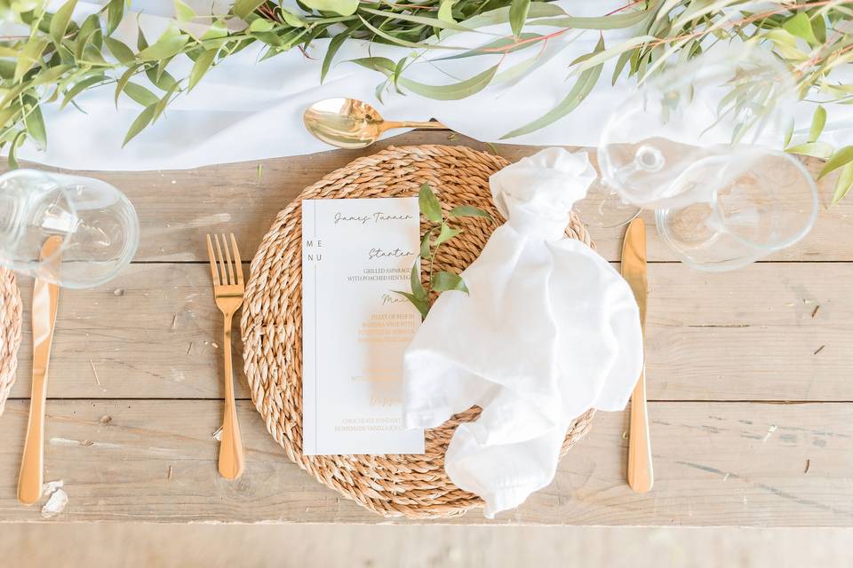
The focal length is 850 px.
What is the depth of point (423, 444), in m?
0.72
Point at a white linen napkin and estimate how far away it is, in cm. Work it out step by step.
Location: (526, 337)
Edge pixels: (486, 516), (571, 153)
Size in the image = √((571 − 486)² + (516 − 153)²) = 373 px
Actual size ≈ 29.6 cm
Distance = focal length × actual size / size in the image = 850 × 29.6 / 373 = 67.5 cm
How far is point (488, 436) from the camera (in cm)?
66.1
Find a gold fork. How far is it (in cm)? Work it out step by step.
Location: (228, 308)
Edge pixels: (223, 235), (232, 478)
Size in the image = √((232 − 223)² + (478 − 235)²) = 243 px
Actual size ≈ 21.1 cm
Distance = focal length × actual size / size in the image = 850 × 21.1 / 243 = 73.8 cm
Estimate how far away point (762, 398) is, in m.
0.75
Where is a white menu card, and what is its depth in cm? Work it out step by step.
Location: (357, 325)
Edge pixels: (354, 453), (359, 199)
Size in the image = √((359 − 354)² + (453 − 199)²) = 254 px
Actual size ≈ 21.8 cm
Distance = focal length × actual size / size in the image = 850 × 21.8 / 254 = 73.0 cm
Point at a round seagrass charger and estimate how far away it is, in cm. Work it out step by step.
Location: (284, 327)
Edge pixels: (346, 494), (391, 148)
Size in the image = √((391 − 346)² + (494 − 148)²) = 349 px
Actual size ≈ 29.8 cm
Distance = focal length × actual size / size in the image = 850 × 29.8 / 349 = 72.6 cm
